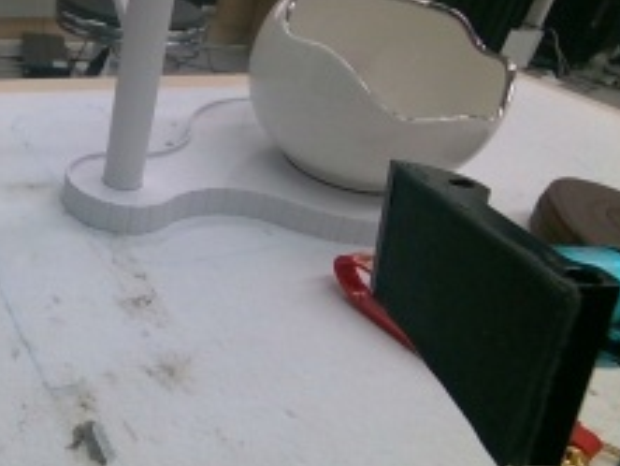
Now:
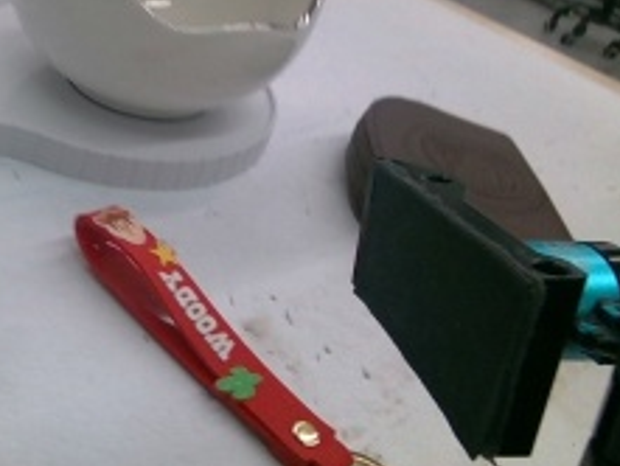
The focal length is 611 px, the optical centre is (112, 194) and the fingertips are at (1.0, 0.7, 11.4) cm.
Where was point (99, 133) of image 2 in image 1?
[328, 201]
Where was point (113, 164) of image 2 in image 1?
[345, 224]
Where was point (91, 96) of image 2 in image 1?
[312, 174]
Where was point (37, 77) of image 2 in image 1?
[267, 158]
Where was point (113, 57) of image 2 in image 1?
[346, 141]
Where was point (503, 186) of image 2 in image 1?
out of view
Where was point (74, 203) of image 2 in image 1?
[318, 253]
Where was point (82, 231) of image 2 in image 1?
[341, 269]
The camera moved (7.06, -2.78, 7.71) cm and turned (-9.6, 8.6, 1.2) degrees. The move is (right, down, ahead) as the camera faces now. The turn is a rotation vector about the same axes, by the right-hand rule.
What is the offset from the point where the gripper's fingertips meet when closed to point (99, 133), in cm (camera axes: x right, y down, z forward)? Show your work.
In image 1: (328, 201)
Lens distortion: small
Without the rotation = (328, 201) rotated by (9.6, -8.6, -1.2) degrees = (230, 96)
Shift in x = 230 - 99 = 131 px
Pixels from centre = 230 - 112 = 118 px
Depth = (focal length * move right - pixels from centre * move ahead) / shift = (611 * 7.06 - 118 * 7.71) / 131 = (4313.66 - 909.78) / 131 = 3403.88 / 131 = 26.0 cm
Right of the camera = (x - centre x) * depth / focal length = (99 - 112) * 26.0 / 611 = -0.6 cm
Down from the camera = (y - centre y) * depth / focal length = (133 - 194) * 26.0 / 611 = -2.6 cm
Offset = (right, down, depth) - fingertips = (-0.6, -2.6, 26.0) - (1.0, 0.7, 11.4) = (-1.6, -3.3, 14.6) cm
If I closed now, would that point be between the fingertips? no
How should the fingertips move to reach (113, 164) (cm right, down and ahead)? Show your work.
In image 1: (345, 224)
Lens distortion: small
Without the rotation = (345, 224) rotated by (9.6, -8.6, -1.2) degrees = (245, 118)
Shift in x = 245 - 113 = 132 px
Pixels from centre = 245 - 112 = 133 px
Depth = (focal length * move right - pixels from centre * move ahead) / shift = (611 * 7.06 - 133 * 7.71) / 132 = (4313.66 - 1025.43) / 132 = 3288.23 / 132 = 24.9 cm
Right of the camera = (x - centre x) * depth / focal length = (113 - 112) * 24.9 / 611 = 0.0 cm
Down from the camera = (y - centre y) * depth / focal length = (164 - 194) * 24.9 / 611 = -1.2 cm
Offset = (right, down, depth) - fingertips = (0.0, -1.2, 24.9) - (1.0, 0.7, 11.4) = (-1.0, -1.9, 13.5) cm
If I closed now, would that point be between the fingertips? no
